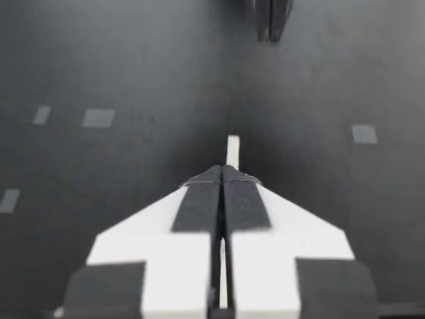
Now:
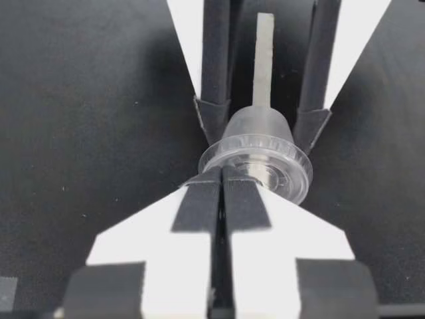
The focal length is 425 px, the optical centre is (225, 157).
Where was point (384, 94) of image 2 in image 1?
[315, 190]
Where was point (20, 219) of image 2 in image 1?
[61, 281]
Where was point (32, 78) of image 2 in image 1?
[71, 182]
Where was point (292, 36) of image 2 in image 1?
[252, 152]
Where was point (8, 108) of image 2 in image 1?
[54, 204]
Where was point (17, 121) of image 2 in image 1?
[60, 213]
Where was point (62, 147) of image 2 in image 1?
[92, 230]
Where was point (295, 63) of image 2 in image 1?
[254, 170]
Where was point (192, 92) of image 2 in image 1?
hidden
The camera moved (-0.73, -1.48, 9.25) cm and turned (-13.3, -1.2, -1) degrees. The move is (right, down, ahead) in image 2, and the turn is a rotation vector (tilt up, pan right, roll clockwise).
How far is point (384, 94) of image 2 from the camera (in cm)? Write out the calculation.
Same point in image 1: (315, 190)
Lens distortion: small
With the camera's turn undone = (315, 190) rotated by (13.3, 1.2, 1) degrees = (325, 92)
Shift in x = 325 − 384 = -59 px
Pixels from centre = 325 − 225 = 100 px
Depth = (focal length × move right − pixels from centre × move ahead) ÷ shift = (425 × (-0.73) − 100 × 9.25) ÷ (-59) = (-310.25 − 925) ÷ (-59) = -1235.25 ÷ (-59) = 20.9 cm
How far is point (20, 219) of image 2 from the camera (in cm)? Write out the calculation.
Same point in image 1: (61, 281)
Lens distortion: small
With the camera's turn undone = (61, 281) rotated by (13.3, 1.2, 1) degrees = (76, 176)
Shift in x = 76 − 20 = 56 px
Pixels from centre = 76 − 225 = -149 px
Depth = (focal length × move right − pixels from centre × move ahead) ÷ shift = (425 × (-0.73) − (-149) × 9.25) ÷ 56 = (-310.25 − (-1378.25)) ÷ 56 = 1068 ÷ 56 = 19.1 cm
